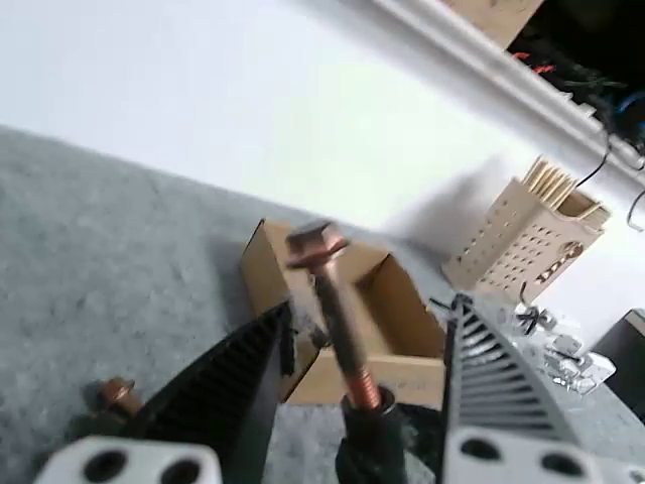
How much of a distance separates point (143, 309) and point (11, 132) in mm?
217

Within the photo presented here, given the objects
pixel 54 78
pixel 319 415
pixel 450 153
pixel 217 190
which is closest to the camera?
pixel 319 415

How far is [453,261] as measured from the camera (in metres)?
0.627

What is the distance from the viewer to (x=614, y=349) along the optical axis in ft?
3.962

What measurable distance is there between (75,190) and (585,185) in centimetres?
72.9

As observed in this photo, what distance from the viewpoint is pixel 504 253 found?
578 mm

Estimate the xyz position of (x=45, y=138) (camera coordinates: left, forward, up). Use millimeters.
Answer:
(247, 407, 93)

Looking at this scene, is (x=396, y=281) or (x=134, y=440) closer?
(x=134, y=440)

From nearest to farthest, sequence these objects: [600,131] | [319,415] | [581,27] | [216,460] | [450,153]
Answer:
1. [216,460]
2. [319,415]
3. [450,153]
4. [600,131]
5. [581,27]

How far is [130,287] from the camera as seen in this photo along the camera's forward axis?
1.039 feet

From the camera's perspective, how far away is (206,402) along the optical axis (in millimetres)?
91

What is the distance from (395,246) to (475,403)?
21.57 inches

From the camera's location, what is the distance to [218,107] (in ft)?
1.472

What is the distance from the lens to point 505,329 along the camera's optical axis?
0.527 metres

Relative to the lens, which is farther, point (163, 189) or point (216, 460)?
point (163, 189)

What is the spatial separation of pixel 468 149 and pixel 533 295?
0.234m

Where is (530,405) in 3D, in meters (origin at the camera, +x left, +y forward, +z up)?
(-0.035, 0.076, -0.027)

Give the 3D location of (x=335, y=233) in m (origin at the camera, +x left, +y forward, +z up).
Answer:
(-0.004, 0.128, 0.003)

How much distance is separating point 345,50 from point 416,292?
25.3 cm

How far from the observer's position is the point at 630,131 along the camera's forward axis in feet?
2.427

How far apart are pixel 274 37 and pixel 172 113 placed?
0.395ft

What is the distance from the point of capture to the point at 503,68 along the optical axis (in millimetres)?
533

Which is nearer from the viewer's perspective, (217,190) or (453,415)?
(453,415)
